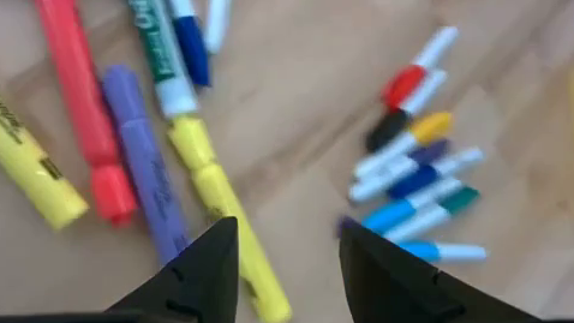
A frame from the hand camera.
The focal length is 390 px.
**Question:** Should a hand pushing the teal marker at (174, 88) toward the gripper rest on its right side, camera's view?
**Answer:** no

**Question:** Which image half, left or right, should the arm drop a lid in so it is on the other side from the purple marker at (144, 161)?
**Answer:** right

